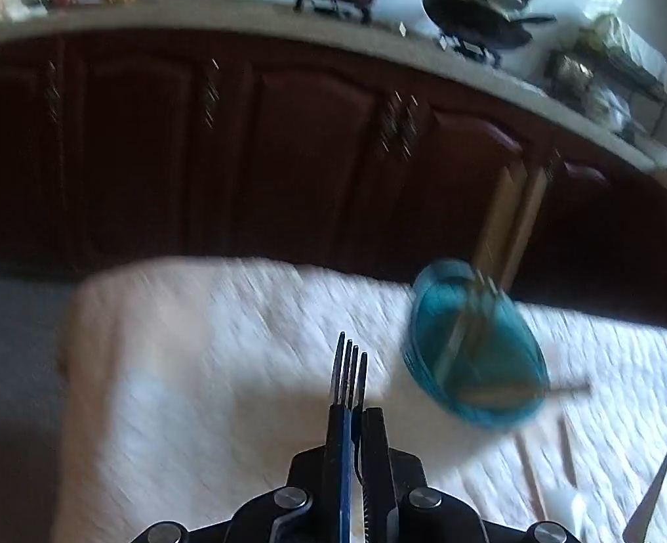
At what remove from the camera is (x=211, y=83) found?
781mm

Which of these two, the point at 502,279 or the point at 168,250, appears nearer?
the point at 502,279

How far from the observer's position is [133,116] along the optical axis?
0.80 metres

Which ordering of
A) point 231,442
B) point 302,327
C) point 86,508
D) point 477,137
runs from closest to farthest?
1. point 86,508
2. point 231,442
3. point 302,327
4. point 477,137

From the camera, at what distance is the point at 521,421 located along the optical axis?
229 millimetres

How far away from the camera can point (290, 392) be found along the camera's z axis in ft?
1.04

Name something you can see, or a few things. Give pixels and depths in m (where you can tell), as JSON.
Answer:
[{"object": "metal fork", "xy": [349, 371]}, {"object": "spoon", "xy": [663, 460]}, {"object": "quilted white cloth", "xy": [201, 394], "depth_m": 0.288}]

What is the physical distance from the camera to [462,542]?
0.195ft

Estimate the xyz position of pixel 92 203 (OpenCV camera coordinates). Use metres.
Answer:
(-0.625, -0.194, 0.910)

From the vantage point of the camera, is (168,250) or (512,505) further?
(168,250)

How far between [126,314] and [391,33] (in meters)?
0.85

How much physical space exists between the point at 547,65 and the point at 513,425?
1559mm

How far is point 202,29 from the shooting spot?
704mm

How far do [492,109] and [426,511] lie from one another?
964 millimetres

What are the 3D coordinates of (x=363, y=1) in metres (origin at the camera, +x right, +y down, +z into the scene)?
(0.068, -0.704, 0.875)

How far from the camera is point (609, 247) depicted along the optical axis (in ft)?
3.59

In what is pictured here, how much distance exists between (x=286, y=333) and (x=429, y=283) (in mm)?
136

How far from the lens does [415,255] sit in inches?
43.40
